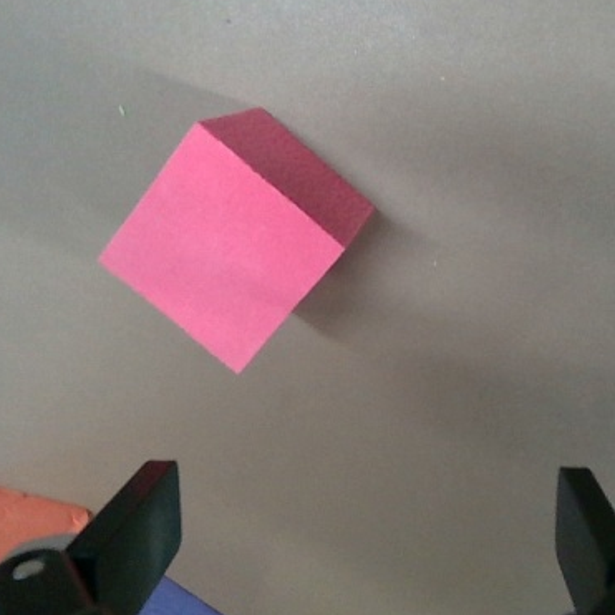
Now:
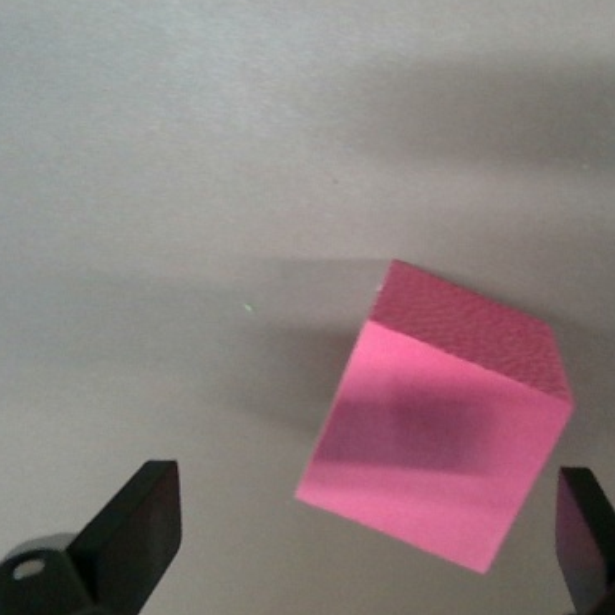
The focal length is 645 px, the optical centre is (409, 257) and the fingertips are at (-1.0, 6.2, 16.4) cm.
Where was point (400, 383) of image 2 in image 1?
[208, 187]
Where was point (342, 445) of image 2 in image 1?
[147, 226]
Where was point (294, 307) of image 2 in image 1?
[162, 122]
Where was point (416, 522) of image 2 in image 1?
[194, 313]
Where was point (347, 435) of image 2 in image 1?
[153, 219]
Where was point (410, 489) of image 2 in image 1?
[194, 282]
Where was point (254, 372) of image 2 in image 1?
[109, 167]
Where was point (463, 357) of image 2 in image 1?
[267, 179]
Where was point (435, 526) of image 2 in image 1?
[208, 320]
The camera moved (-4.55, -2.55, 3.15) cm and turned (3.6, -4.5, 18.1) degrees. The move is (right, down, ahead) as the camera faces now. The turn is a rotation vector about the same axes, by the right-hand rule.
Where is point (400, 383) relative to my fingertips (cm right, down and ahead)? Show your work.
In image 1: (208, 187)
Lens distortion: small
With the camera's turn undone = (208, 187) rotated by (-3.6, 4.5, -18.1) degrees = (257, 285)
Shift in x = 257 - 400 = -143 px
Pixels from centre = 257 - 409 = -152 px
Depth = (focal length · move right - pixels from centre · move ahead) / shift = (645 · (-4.55) - (-152) · 3.15) / (-143) = (-2934.75 - (-478.8)) / (-143) = -2455.95 / (-143) = 17.2 cm
Right of the camera = (x - centre x) · depth / focal length = (400 - 409) · 17.2 / 645 = -0.2 cm
Down from the camera = (y - centre y) · depth / focal length = (383 - 257) · 17.2 / 645 = 3.4 cm
From the fingertips = (right, down, depth) - fingertips = (-0.2, 3.4, 17.2) - (-1.0, 6.2, 16.4) = (0.8, -2.8, 0.8) cm
Between the fingers? no
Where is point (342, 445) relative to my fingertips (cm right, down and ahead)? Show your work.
In image 1: (147, 226)
Lens distortion: small
With the camera's turn undone = (147, 226) rotated by (-3.6, 4.5, -18.1) degrees = (212, 339)
Shift in x = 212 - 342 = -130 px
Pixels from centre = 212 - 409 = -197 px
Depth = (focal length · move right - pixels from centre · move ahead) / shift = (645 · (-4.55) - (-197) · 3.15) / (-130) = (-2934.75 - (-620.55)) / (-130) = -2314.2 / (-130) = 17.8 cm
Right of the camera = (x - centre x) · depth / focal length = (342 - 409) · 17.8 / 645 = -1.8 cm
Down from the camera = (y - centre y) · depth / focal length = (445 - 257) · 17.8 / 645 = 5.2 cm
From the fingertips = (right, down, depth) - fingertips = (-1.8, 5.2, 17.8) - (-1.0, 6.2, 16.4) = (-0.8, -1.0, 1.4) cm
Between the fingers? maybe
